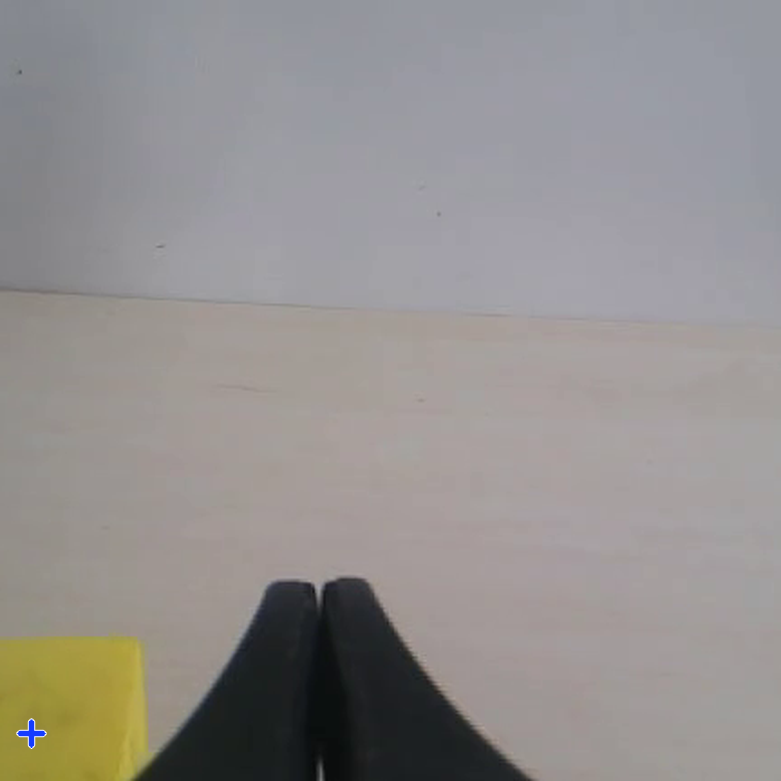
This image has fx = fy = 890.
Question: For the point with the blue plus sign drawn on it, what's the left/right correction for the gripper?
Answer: left by 2.8 inches

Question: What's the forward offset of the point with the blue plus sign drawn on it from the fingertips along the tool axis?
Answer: about 3.4 inches

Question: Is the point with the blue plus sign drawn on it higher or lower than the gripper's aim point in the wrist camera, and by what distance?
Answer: down by 3.5 inches

